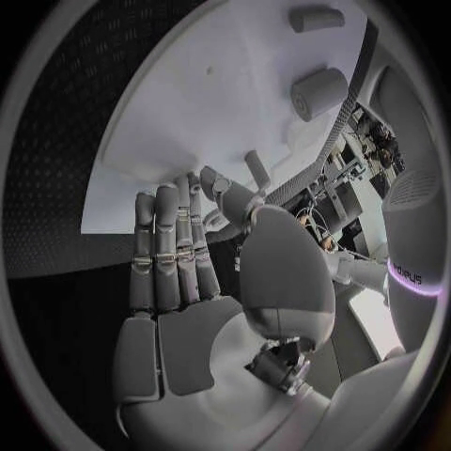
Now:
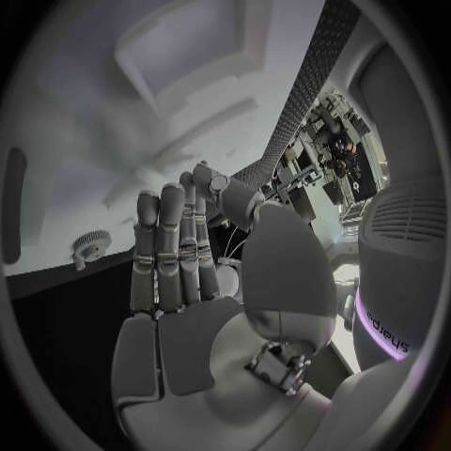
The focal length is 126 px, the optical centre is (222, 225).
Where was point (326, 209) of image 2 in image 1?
[373, 203]
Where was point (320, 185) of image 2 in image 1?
[367, 178]
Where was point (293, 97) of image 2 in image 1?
[333, 126]
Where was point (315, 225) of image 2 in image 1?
[361, 220]
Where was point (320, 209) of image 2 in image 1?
[367, 204]
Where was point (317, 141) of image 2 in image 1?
[359, 132]
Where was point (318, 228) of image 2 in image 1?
[365, 224]
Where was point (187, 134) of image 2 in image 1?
[288, 155]
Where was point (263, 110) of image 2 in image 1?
[318, 139]
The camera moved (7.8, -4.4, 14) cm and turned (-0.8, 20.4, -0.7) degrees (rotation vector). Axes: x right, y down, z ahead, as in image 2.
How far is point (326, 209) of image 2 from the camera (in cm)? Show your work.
Same point in image 1: (373, 203)
Lens distortion: too large to triangulate
Depth ≈ 226.6 cm
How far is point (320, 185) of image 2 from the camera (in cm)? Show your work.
Same point in image 1: (367, 178)
Lens distortion: too large to triangulate
Depth ≈ 222.9 cm
